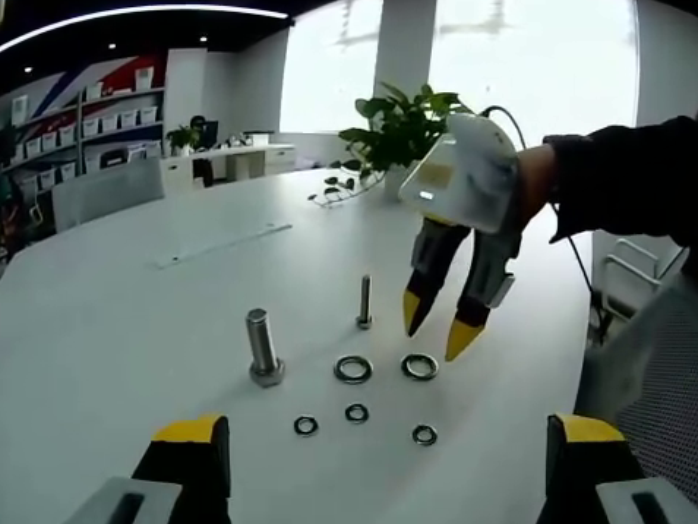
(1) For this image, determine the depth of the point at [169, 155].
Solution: It's about 265.1 centimetres away.
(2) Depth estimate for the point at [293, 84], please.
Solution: The camera is 361.0 centimetres from the point at [293, 84].
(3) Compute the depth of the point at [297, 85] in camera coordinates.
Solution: Around 357.1 centimetres.
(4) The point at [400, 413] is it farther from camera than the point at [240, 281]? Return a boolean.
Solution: False
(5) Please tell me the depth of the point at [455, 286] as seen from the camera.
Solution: 42.9 centimetres from the camera.
